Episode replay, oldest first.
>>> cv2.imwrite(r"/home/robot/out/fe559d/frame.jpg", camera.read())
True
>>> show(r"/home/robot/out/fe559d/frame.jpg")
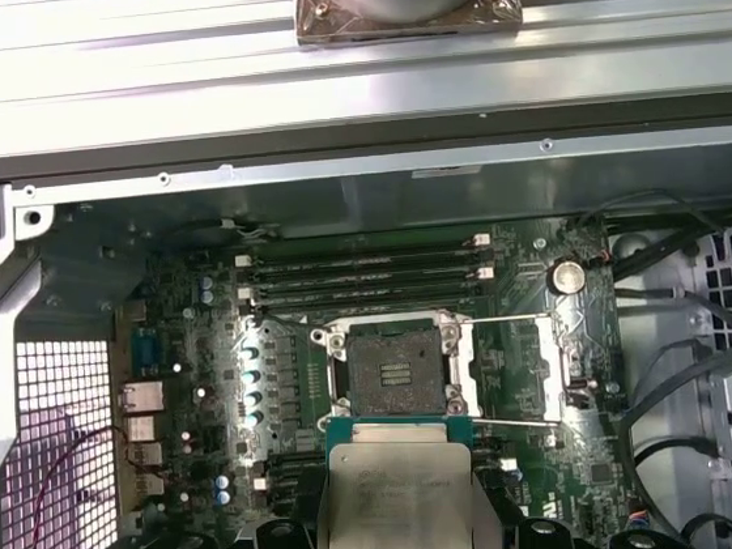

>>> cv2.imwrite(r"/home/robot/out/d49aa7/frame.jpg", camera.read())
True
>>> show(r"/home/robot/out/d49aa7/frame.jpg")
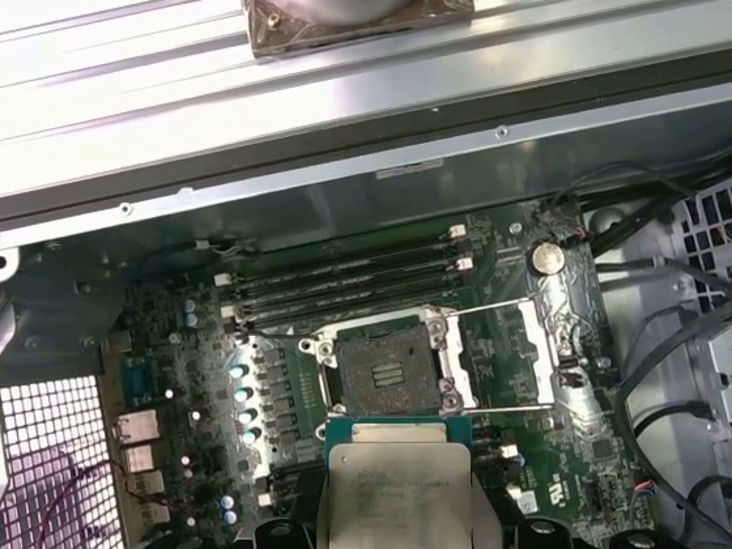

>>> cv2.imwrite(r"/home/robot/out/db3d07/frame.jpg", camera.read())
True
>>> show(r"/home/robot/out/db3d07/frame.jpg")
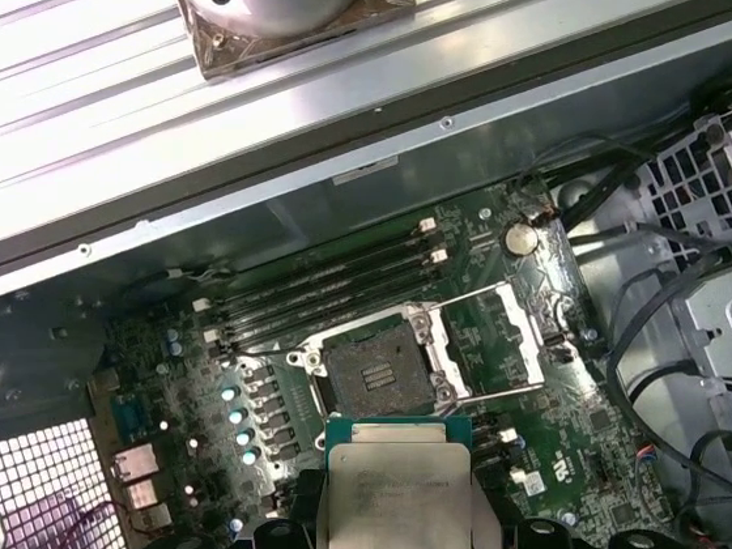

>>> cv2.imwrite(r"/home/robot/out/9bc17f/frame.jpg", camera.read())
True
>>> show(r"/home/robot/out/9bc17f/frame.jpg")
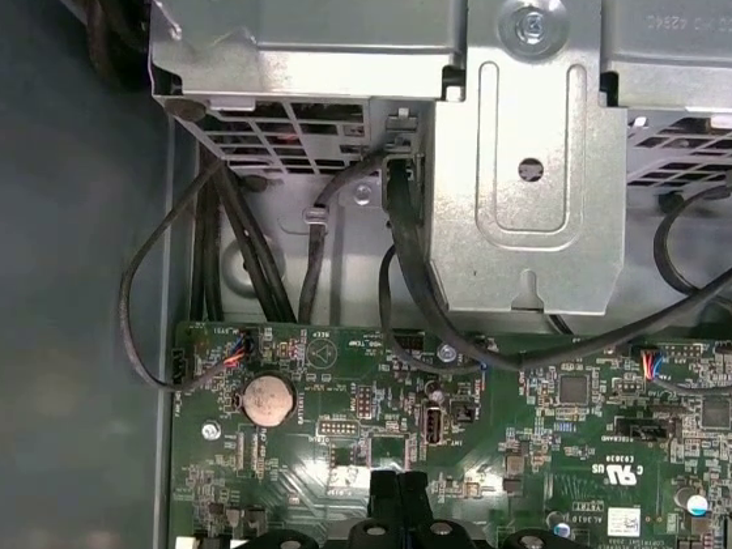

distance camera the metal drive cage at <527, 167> 13.0 cm
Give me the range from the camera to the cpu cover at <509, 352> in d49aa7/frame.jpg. 32.4 cm
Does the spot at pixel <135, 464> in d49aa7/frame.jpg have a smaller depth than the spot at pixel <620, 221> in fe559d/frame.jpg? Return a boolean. true
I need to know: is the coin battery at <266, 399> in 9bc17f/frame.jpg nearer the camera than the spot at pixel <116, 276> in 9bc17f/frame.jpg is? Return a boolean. false
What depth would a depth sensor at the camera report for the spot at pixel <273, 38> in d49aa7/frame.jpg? 36.6 cm
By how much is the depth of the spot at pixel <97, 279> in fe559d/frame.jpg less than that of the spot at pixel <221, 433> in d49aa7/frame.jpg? 7.4 cm
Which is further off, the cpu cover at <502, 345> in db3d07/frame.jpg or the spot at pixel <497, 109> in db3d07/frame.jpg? the cpu cover at <502, 345> in db3d07/frame.jpg
